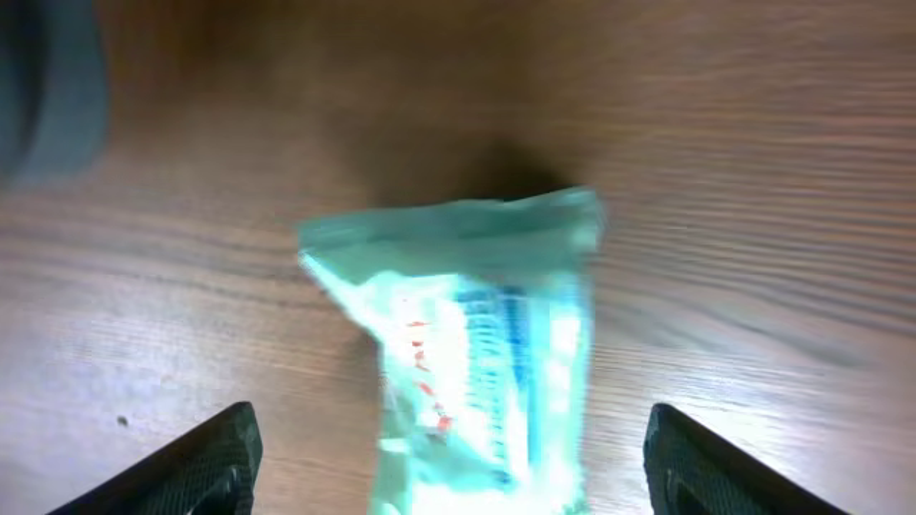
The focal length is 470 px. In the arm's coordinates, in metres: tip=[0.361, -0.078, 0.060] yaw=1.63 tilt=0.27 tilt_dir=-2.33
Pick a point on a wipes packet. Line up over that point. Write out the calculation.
Wipes packet: at (452, 276)
Spot straight below the gripper: (471, 370)
Offset right in the image ≈ -0.006 m
Offset up in the image ≈ 0.023 m
Image right, in the arm's axes = (cos(yaw), sin(yaw)) = (cos(1.63), sin(1.63)) = (-0.059, 0.998)
Image up, in the arm's axes = (-sin(yaw), cos(yaw)) = (-0.998, -0.059)
Move = offset right * image right + offset up * image up = -0.006 * (-0.059, 0.998) + 0.023 * (-0.998, -0.059) = (-0.023, -0.007) m
Target = tip + move = (0.361, -0.078) + (-0.023, -0.007) = (0.338, -0.085) m
Length of the move = sqrt((-0.023)^2 + (-0.007)^2) = 0.024 m
Already lined up (within 0.02 m)? 0.024 >= 0.02, so no
